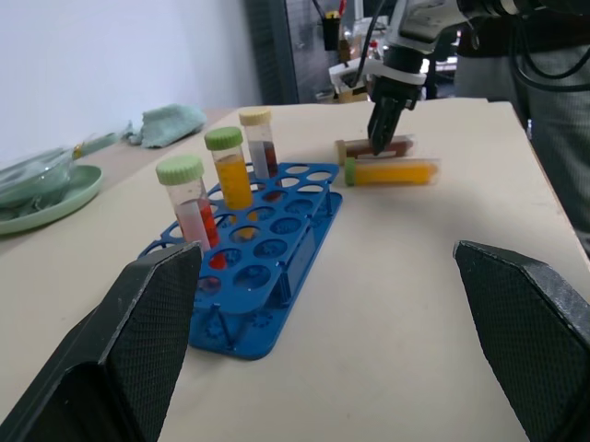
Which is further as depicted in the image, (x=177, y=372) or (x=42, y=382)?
(x=177, y=372)

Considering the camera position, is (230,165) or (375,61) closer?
(230,165)

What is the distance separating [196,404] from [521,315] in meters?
0.211

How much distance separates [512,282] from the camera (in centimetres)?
7.5

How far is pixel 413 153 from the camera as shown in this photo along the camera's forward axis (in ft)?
1.704

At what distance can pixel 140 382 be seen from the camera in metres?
0.065

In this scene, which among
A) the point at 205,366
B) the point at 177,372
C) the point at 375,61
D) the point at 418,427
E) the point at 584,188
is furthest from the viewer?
the point at 584,188

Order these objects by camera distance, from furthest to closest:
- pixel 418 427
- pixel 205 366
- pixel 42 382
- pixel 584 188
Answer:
pixel 584 188, pixel 205 366, pixel 418 427, pixel 42 382

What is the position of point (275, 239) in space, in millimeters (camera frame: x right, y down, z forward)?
(-15, 13, 297)

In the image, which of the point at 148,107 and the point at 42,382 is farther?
the point at 148,107

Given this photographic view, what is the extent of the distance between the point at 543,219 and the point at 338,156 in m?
0.262

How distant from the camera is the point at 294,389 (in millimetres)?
228

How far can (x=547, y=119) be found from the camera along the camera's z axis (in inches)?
32.87

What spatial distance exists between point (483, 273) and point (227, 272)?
0.674 ft

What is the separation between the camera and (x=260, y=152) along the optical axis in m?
0.393

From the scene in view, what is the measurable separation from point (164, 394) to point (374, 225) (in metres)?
0.325

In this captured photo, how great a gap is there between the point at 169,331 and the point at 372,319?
213mm

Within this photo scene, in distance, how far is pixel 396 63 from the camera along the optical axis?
423 millimetres

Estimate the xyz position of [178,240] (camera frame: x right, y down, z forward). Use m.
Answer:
(-0.099, 0.014, 0.311)

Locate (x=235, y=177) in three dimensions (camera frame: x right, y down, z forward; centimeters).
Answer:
(-5.4, -4.4, 33.8)

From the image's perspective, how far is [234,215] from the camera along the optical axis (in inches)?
13.59

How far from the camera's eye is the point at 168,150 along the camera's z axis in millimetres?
710

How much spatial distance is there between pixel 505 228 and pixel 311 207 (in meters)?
0.188
